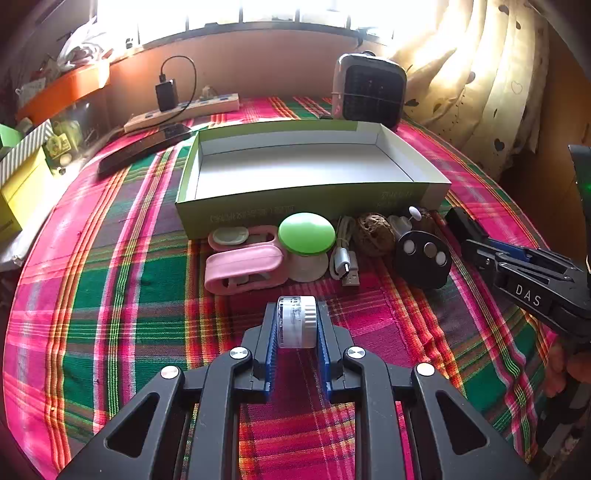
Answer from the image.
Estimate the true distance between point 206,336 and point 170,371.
around 2.3 inches

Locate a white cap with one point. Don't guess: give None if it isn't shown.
296,321

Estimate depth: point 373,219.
around 5.7 inches

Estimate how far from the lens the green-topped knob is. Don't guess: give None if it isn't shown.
around 5.1 inches

